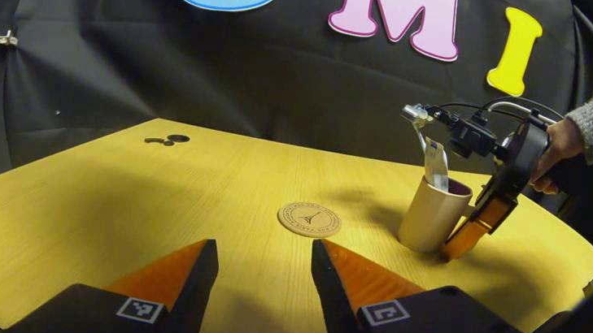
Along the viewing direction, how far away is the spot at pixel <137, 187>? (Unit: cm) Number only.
32.9
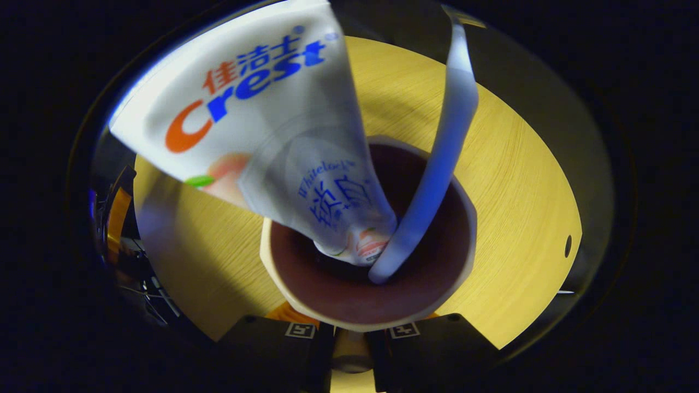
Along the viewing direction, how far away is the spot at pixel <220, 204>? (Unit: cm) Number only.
16.6
